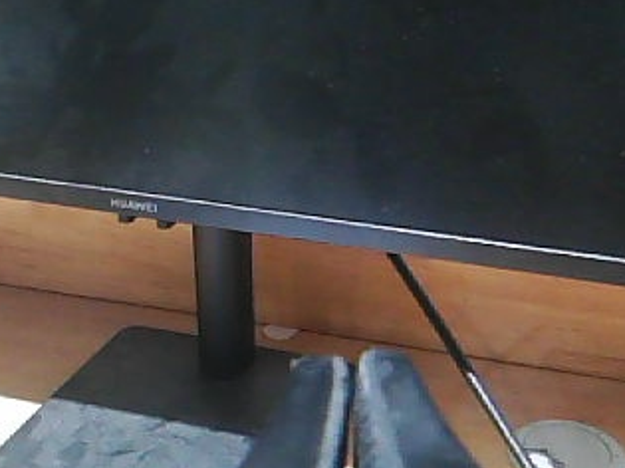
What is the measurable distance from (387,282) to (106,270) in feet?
0.708

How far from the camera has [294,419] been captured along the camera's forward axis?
0.101m

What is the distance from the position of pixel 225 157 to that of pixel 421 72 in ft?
0.346

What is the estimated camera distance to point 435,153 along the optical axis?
1.429 ft

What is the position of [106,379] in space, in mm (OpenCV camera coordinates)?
(-131, 93, 640)

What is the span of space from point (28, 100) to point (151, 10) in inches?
3.33

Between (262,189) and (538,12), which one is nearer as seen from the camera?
(538,12)

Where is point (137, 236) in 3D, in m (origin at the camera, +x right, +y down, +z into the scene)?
(-0.126, 0.002, 0.720)

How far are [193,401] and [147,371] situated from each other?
4.8 centimetres

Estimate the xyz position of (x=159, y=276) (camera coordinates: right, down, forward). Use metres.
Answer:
(-0.112, 0.031, 0.727)

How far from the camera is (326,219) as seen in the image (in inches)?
18.24

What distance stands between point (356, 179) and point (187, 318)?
0.303 m

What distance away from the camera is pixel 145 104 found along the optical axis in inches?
18.62

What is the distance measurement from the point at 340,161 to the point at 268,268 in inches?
10.11

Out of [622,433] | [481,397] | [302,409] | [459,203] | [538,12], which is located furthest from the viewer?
[622,433]

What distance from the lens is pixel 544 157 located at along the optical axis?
16.57 inches

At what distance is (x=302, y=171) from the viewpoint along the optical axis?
0.459m

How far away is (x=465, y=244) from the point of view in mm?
445

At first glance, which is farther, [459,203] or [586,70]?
[459,203]

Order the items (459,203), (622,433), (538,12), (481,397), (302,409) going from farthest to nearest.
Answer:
(622,433), (481,397), (459,203), (538,12), (302,409)

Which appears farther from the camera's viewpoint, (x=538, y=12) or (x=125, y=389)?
(x=125, y=389)

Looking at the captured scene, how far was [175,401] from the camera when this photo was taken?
615 mm

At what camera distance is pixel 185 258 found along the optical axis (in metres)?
0.713
